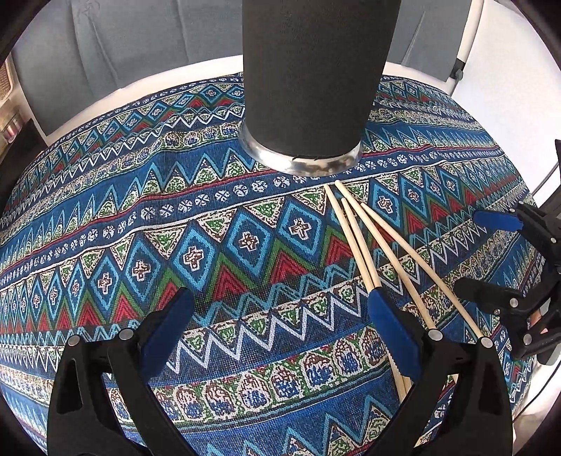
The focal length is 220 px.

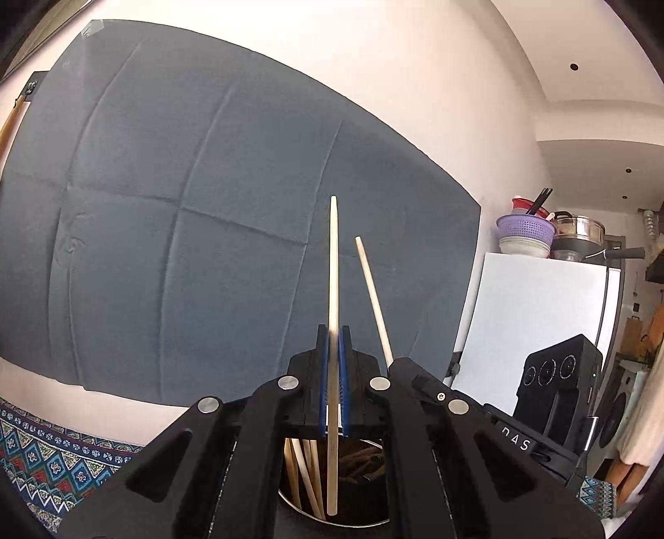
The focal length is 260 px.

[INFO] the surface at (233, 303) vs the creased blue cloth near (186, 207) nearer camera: The creased blue cloth near (186, 207)
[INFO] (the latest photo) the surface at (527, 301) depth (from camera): 623mm
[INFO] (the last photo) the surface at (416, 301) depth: 590mm
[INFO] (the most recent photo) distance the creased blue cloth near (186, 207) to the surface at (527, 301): 889mm
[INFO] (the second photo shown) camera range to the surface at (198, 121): 290mm
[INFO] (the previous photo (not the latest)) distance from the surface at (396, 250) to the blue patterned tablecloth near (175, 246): 152mm
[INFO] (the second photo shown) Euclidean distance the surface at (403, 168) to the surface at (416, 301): 316mm
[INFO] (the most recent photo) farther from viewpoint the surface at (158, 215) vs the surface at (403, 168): The surface at (403, 168)
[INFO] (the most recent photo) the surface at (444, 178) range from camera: 608mm
